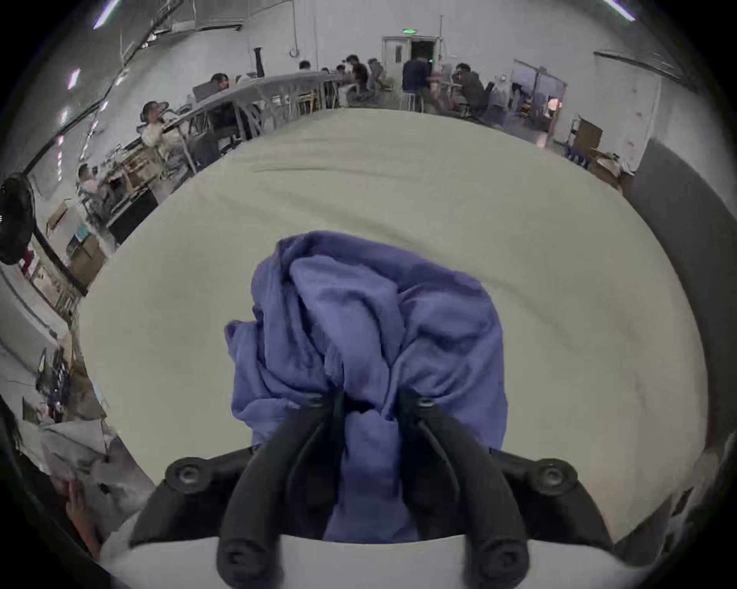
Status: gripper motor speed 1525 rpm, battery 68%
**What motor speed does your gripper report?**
1525 rpm

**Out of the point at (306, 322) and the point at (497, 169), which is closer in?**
point at (306, 322)

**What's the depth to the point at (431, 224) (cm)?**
27.8

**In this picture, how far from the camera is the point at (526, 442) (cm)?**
12.9

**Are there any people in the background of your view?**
Yes, several.

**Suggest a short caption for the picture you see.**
Robot gripper handling a crumpled cloth

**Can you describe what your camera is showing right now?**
My dark gripper is at a crumpled blue-purple cloth lying on a pale, rounded work surface. Beyond it is a large room with white walls, where several people are sitting at tables and benches. There is a door with a green lit sign above it at the back, and a fan at the left.

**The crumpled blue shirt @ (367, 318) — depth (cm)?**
10.4

